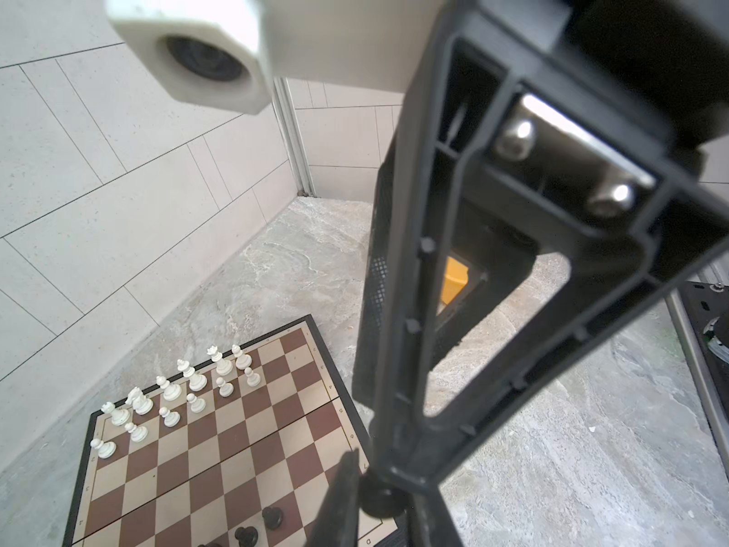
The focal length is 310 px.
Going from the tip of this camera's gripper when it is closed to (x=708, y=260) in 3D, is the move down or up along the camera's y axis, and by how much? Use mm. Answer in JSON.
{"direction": "up", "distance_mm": 59}

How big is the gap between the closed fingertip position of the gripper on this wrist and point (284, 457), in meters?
0.264

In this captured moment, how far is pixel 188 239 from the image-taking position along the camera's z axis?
0.578 m

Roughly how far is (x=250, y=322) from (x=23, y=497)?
294 millimetres

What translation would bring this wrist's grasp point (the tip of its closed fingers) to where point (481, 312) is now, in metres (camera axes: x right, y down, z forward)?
(0.041, -0.042, 0.021)

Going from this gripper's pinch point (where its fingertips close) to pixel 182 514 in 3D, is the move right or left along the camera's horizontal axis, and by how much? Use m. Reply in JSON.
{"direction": "left", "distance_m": 0.176}

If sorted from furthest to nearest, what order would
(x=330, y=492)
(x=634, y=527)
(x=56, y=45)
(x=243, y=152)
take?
(x=243, y=152) → (x=56, y=45) → (x=634, y=527) → (x=330, y=492)

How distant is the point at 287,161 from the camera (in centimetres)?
78.5

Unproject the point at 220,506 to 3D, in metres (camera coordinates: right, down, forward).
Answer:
(-0.136, 0.208, 0.285)

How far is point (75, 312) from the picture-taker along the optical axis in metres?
0.438

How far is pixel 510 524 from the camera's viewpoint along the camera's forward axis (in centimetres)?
25.1

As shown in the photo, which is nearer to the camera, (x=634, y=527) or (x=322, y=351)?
(x=634, y=527)

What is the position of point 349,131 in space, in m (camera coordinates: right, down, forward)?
(-0.034, -0.301, 0.719)

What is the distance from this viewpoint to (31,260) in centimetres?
39.6

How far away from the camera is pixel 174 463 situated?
32.4 cm

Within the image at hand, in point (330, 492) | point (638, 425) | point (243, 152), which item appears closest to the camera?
point (330, 492)

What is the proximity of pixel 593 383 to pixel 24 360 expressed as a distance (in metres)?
0.690

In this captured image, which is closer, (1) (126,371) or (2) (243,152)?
(1) (126,371)

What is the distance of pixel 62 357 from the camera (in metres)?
0.428

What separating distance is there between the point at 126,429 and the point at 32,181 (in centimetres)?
30.3

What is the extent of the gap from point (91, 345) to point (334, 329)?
354mm

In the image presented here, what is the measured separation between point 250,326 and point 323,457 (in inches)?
9.64

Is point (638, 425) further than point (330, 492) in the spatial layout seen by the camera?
Yes

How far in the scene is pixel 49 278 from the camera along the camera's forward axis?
412 mm

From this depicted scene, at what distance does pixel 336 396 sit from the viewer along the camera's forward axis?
0.351m

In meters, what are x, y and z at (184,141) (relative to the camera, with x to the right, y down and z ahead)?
(-0.307, -0.210, 0.552)

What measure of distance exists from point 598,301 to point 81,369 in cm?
60.7
